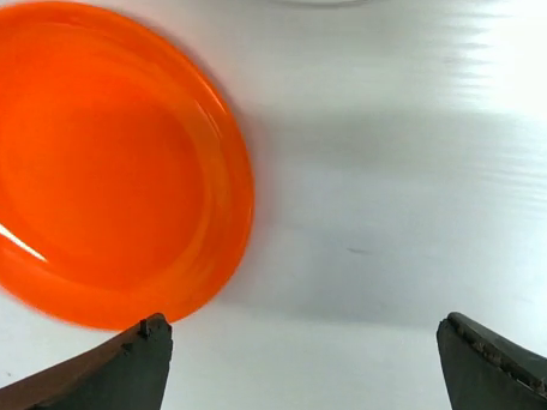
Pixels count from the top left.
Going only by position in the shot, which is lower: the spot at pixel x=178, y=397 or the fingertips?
The spot at pixel x=178, y=397.
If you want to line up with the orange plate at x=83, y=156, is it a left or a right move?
Left.
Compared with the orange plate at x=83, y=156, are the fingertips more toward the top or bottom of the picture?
Bottom.
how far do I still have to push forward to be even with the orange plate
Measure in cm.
10.2 centimeters.
